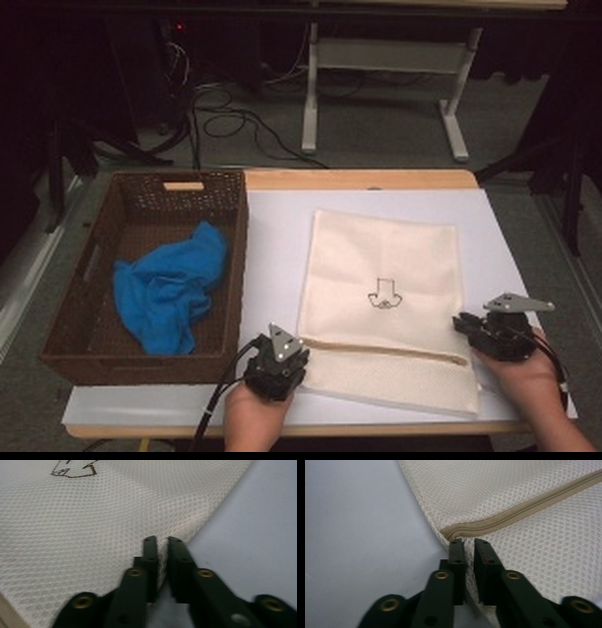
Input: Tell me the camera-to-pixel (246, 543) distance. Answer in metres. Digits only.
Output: 0.122
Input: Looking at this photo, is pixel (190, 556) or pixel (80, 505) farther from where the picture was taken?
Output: pixel (80, 505)
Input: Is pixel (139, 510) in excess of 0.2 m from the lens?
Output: No.
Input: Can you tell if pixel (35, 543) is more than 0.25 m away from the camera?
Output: No.
